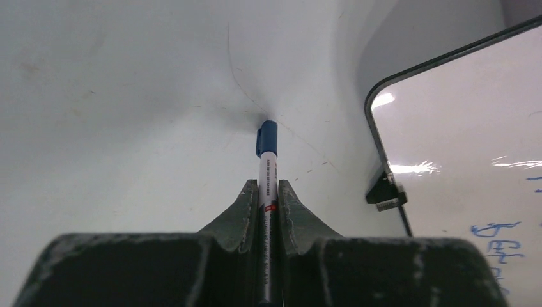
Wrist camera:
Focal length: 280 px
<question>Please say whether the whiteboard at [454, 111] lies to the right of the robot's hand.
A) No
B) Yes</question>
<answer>B</answer>
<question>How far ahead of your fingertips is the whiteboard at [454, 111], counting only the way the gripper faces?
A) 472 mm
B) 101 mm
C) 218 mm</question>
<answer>B</answer>
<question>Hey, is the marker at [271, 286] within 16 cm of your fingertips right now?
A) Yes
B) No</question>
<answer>A</answer>
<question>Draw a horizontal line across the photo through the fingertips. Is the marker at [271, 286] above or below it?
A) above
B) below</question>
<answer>B</answer>
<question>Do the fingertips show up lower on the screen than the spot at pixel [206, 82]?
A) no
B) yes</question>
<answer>B</answer>
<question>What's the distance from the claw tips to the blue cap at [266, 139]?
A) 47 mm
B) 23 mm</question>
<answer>A</answer>
